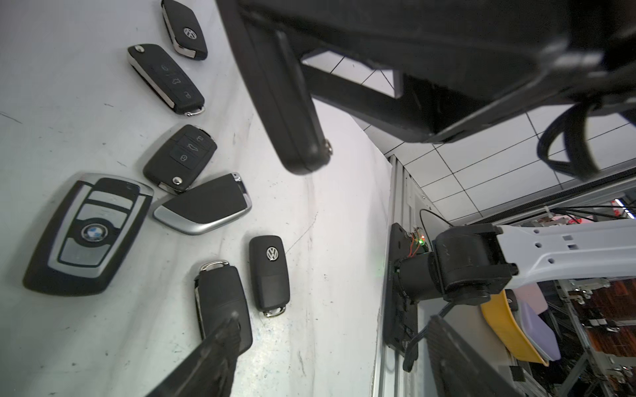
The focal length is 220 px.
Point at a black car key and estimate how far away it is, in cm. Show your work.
Position in the image: (151, 61)
Edge pixels: (153, 90), (179, 67)
Apparent span = sqrt((179 - 153)**2 + (90 - 67)**2) = 35 px
True span ~ 3.3 cm
Depth = focal length * true span / apparent span = 220 * 3.3 / 35 = 20.7 cm
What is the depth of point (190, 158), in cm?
19.0
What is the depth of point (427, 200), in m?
0.61
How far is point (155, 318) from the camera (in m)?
0.15
